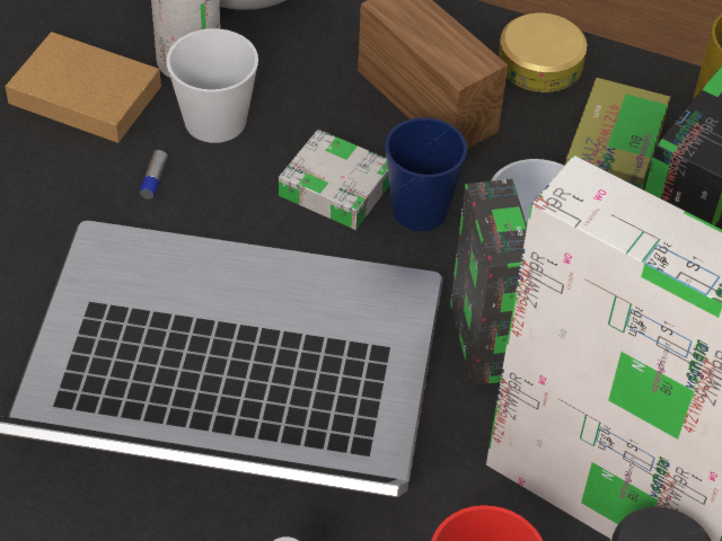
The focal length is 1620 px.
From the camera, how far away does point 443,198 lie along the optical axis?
1444 mm

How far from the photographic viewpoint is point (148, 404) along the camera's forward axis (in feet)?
4.38

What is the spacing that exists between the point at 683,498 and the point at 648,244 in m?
0.23

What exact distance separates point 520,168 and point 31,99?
1.538 ft

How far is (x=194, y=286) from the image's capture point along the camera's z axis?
1413 millimetres

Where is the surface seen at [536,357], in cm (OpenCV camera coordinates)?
(12.8, 6.4, 118.3)

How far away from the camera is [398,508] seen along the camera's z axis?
1.29m

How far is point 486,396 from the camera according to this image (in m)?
1.36

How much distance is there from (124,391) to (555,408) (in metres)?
0.36

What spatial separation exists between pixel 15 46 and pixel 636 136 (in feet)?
2.03

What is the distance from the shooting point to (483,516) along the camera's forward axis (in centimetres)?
117.3

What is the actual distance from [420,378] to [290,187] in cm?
23.5

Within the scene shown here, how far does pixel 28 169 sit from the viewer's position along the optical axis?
59.47 inches

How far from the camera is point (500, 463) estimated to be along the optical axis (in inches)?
51.44

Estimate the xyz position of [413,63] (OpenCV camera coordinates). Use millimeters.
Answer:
(49, -193, 1514)

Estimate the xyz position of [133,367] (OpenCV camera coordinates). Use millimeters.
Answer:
(-190, 82, 1356)

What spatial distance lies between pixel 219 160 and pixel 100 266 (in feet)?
0.56

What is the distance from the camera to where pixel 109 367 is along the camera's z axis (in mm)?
1355
